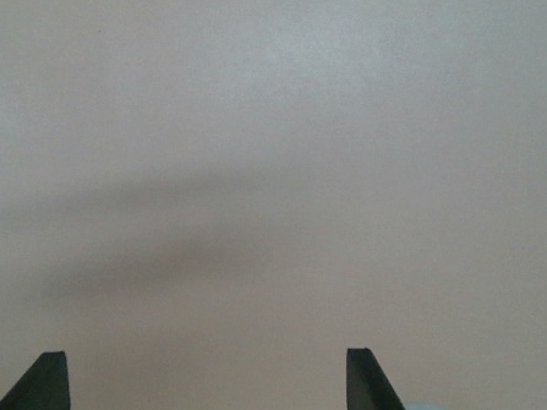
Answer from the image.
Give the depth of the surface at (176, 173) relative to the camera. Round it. around 24 inches
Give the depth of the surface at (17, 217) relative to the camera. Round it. around 24 inches
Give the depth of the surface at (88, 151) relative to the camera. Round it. around 23 inches
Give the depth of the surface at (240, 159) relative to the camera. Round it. around 24 inches
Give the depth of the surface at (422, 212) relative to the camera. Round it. around 25 inches
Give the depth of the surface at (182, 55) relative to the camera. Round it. around 23 inches
